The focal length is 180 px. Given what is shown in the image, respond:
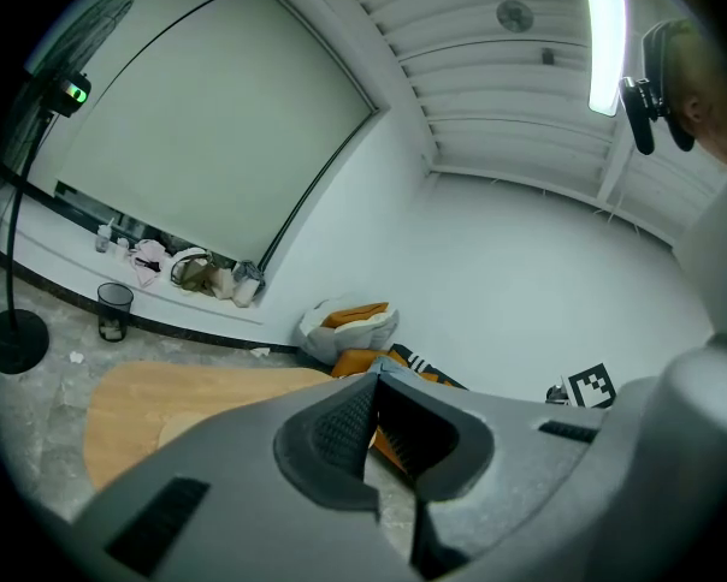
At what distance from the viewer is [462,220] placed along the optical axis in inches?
64.69

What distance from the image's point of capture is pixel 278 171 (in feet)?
3.897

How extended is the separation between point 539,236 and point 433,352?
1.439 m

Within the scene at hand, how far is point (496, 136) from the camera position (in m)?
1.152

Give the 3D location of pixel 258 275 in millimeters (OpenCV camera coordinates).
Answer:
(-774, -108, 1236)

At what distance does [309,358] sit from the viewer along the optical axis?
5.296 ft

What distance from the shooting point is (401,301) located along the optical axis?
5.875ft

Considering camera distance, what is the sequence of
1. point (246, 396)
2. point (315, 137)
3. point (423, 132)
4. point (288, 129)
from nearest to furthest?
point (246, 396)
point (288, 129)
point (315, 137)
point (423, 132)

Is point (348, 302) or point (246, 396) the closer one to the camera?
point (246, 396)

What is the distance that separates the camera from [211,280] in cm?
104.9

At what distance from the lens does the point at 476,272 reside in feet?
4.774

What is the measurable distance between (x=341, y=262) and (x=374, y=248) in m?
0.441

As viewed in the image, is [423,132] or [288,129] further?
[423,132]

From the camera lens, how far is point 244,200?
113.5 centimetres

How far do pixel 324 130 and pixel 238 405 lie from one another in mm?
1877

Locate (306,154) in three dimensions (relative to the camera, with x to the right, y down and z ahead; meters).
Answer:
(-0.481, -1.117, 1.249)

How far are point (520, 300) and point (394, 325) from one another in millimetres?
1075

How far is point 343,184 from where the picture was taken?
135.4 cm

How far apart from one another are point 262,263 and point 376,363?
48.71 inches

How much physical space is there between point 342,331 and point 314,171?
1342 millimetres

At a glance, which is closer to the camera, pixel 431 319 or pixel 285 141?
pixel 285 141

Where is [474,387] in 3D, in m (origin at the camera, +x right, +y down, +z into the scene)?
(0.873, 0.778, 1.201)

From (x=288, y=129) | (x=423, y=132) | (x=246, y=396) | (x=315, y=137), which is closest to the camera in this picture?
(x=246, y=396)
